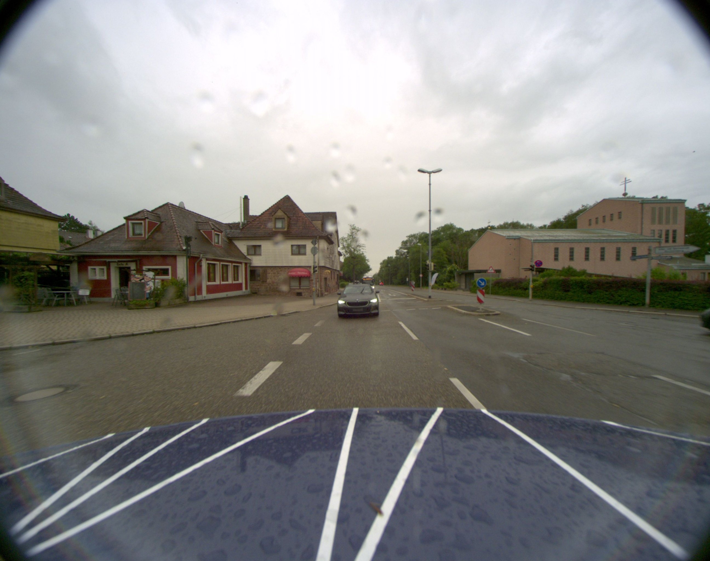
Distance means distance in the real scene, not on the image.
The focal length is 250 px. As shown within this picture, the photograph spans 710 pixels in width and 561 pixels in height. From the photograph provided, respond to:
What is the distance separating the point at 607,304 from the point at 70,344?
85.7 feet

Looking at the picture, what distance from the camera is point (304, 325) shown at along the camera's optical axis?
10.3 meters

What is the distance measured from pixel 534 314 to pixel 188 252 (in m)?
19.6

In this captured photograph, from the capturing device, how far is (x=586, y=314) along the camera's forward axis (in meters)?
12.9

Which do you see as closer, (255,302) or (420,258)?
(255,302)

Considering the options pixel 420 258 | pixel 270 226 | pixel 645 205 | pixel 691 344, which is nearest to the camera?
pixel 691 344

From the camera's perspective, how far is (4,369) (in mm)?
5360

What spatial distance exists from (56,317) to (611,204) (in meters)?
75.4

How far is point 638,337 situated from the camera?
7414 mm

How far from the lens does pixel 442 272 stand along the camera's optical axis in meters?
63.8

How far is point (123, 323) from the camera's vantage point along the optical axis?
33.0ft

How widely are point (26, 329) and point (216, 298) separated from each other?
438 inches

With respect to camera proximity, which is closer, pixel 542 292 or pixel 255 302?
pixel 255 302

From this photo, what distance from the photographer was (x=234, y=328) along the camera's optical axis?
9.99 m

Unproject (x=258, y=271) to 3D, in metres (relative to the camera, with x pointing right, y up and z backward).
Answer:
(-10.23, 1.26, -25.96)

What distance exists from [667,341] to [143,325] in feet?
56.7

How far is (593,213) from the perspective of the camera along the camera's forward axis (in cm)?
5255

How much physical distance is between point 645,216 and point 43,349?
7181cm

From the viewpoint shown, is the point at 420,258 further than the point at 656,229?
Yes

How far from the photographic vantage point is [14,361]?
19.5 ft

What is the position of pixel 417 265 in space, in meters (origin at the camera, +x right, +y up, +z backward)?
(16.60, 4.81, -68.00)

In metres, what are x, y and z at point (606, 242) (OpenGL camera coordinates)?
(41.42, 6.83, -41.35)

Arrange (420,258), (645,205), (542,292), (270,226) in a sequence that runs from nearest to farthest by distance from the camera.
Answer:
(542,292) < (270,226) < (645,205) < (420,258)
